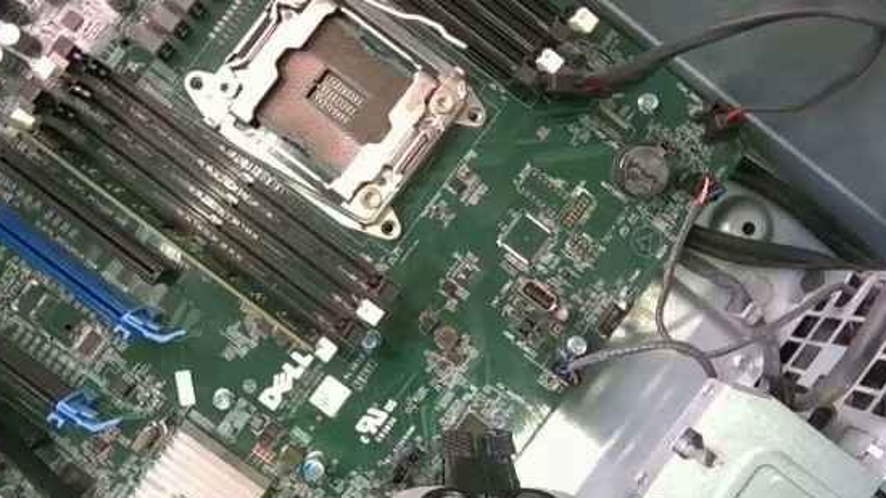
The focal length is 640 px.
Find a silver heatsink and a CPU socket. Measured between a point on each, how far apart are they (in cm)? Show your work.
Silver heatsink: pixel (198, 492), depth ≈ 23.8 cm
CPU socket: pixel (327, 92), depth ≈ 24.8 cm
Difference across the image ≈ 16.0 cm
Depth difference = 24.8 - 23.8 = 1.0 cm
Straight-line distance = √(difference across the image² + depth difference²) = √(16.0² + 1.0²) = 16.0 cm
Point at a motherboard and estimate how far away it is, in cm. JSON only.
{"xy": [271, 229], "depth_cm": 24.4}
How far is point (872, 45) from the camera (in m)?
0.17
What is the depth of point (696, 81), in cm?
25.1
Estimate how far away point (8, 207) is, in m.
0.24
